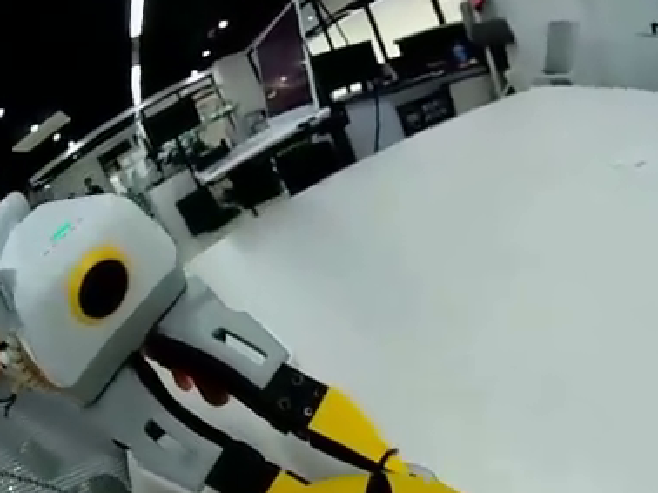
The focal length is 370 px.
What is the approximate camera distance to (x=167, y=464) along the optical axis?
0.376ft

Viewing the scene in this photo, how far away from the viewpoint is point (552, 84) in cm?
159.9

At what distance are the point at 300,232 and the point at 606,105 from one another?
693 millimetres

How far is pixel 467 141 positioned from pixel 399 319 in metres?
0.434

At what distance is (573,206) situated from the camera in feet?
0.979

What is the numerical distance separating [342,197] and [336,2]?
4061mm

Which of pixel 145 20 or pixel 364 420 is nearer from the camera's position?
pixel 364 420

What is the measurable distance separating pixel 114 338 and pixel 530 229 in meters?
0.314

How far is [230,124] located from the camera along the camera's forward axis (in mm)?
4135

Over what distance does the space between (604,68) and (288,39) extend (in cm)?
163.9

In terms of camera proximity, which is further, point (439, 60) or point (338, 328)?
point (439, 60)

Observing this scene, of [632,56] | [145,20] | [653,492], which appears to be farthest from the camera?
[145,20]

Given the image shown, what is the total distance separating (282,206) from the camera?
1.951 ft

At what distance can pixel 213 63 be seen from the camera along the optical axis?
4.222 metres

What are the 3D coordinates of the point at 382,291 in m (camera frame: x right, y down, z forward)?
(0.042, 0.036, 0.289)

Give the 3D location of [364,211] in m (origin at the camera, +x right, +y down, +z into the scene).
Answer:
(0.043, -0.043, 0.448)

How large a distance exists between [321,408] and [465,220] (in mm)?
263

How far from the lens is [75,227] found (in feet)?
0.375

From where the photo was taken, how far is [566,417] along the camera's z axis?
0.139m

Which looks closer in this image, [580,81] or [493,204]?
[493,204]

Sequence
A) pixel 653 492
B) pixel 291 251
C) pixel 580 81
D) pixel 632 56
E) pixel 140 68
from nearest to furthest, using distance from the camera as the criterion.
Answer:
1. pixel 653 492
2. pixel 291 251
3. pixel 632 56
4. pixel 580 81
5. pixel 140 68

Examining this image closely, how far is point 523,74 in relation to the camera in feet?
5.955

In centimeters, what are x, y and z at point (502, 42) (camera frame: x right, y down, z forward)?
(98.9, -128.6, 182.8)
